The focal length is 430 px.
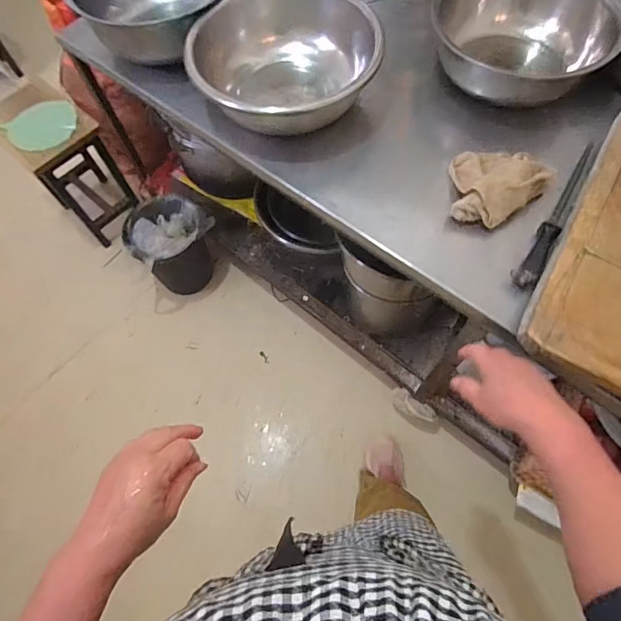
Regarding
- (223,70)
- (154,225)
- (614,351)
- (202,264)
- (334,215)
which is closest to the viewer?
(614,351)

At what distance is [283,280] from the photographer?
1.40 metres

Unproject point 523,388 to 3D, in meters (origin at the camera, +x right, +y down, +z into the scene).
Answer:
(0.208, 0.076, 0.418)

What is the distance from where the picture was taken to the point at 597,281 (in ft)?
2.20

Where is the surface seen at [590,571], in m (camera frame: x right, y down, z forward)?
(0.218, 0.204, 0.334)

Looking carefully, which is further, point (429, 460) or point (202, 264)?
point (202, 264)

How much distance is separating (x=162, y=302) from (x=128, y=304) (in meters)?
0.13

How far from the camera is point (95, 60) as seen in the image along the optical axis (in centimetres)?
109.2

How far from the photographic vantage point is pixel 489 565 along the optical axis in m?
1.22

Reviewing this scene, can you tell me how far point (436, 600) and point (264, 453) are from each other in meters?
1.19

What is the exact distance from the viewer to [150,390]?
1500 millimetres

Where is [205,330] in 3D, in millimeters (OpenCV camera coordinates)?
(-382, 73, 1564)

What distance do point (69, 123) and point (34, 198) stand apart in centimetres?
59.6

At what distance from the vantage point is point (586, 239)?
705mm

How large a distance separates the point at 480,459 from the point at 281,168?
99.1cm

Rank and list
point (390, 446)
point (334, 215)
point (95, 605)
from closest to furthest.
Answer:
point (95, 605)
point (334, 215)
point (390, 446)

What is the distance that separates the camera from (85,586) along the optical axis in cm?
32.7

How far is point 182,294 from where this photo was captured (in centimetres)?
162.4

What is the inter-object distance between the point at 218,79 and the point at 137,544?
923 mm

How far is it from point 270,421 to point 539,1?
131.3cm

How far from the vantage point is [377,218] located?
2.728 feet

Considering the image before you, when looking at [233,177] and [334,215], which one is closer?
[334,215]
